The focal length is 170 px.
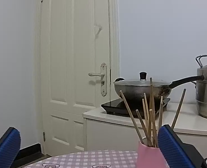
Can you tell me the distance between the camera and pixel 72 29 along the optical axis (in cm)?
147.1

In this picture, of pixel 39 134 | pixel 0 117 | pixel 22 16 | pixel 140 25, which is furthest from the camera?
pixel 39 134

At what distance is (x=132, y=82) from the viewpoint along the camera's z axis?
0.916 meters

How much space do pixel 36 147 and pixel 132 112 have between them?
1.516 metres

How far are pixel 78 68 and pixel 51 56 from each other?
0.382m

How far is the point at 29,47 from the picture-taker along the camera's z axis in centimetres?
170.6

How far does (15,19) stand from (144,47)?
4.280ft

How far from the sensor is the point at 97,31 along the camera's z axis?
52.58 inches

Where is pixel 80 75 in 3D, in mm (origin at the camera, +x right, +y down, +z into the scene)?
(-200, -72, 1466)

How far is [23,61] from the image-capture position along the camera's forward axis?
5.446 feet

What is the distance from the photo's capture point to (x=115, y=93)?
1.294m

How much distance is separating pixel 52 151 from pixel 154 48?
1483mm

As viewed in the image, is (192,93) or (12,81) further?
(12,81)

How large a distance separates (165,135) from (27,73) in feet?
5.984

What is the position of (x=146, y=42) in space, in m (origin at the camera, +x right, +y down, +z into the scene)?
(0.295, -0.286, 1.143)

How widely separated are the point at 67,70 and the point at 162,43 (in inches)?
33.71

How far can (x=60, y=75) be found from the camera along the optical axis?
1597mm

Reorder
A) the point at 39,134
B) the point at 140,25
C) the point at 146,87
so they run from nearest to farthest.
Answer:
the point at 146,87 < the point at 140,25 < the point at 39,134

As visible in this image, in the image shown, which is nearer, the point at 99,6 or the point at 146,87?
the point at 146,87

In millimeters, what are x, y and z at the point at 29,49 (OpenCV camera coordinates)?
(-789, -375, 1713)

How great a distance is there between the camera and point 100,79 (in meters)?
1.350

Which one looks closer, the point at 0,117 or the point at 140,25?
the point at 140,25

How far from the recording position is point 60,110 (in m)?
1.633
